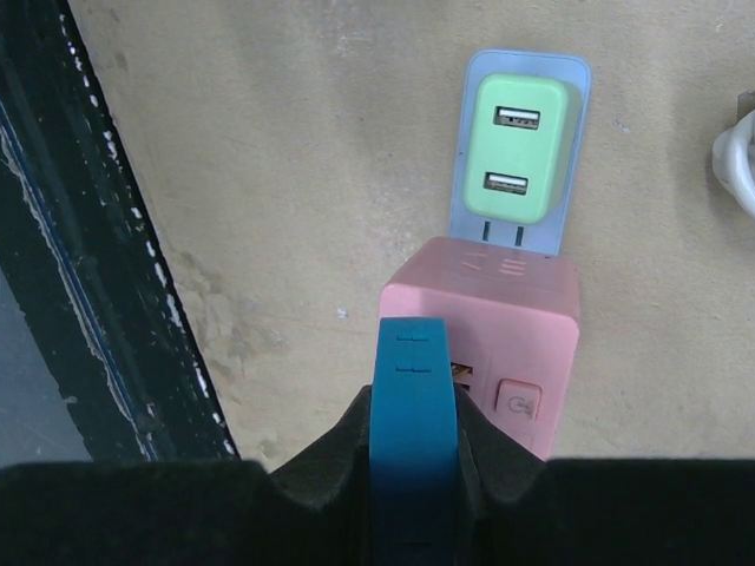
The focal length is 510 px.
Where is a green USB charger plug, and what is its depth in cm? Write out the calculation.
Pixel: (525, 114)
Edge pixels: (507, 219), (533, 75)
Apparent size = sqrt((533 - 507)^2 + (219 - 75)^2) = 146 px
Physical size ≈ 3.9 cm
Distance from the camera = focal length * physical size / apparent size = 510 * 3.9 / 146 = 13.6 cm
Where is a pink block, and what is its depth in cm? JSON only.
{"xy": [501, 291], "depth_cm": 15.3}
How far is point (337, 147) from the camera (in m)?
0.232
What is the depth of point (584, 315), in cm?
22.8
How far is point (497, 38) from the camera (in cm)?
20.0
